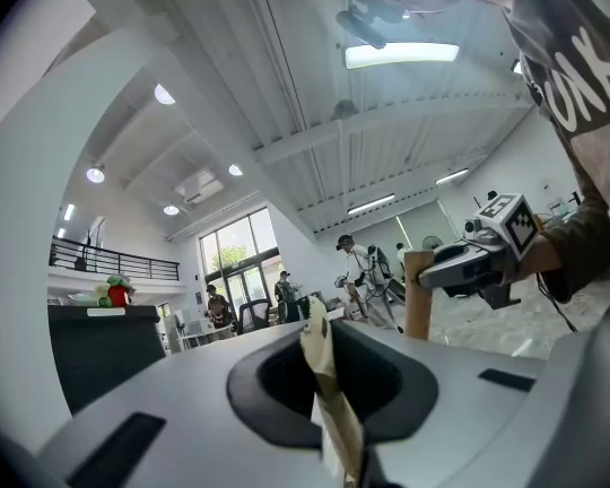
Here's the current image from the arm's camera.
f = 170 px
* **shallower of the point at (362, 189) and the point at (279, 176):** point at (279, 176)
* **the point at (223, 141) z-depth (centimetres):** 132
* **the point at (419, 164) z-depth (centimetres):** 317
* **distance from camera to the point at (298, 261) (centimetres):** 551
* **measured depth of the point at (360, 234) (centimetres):** 525
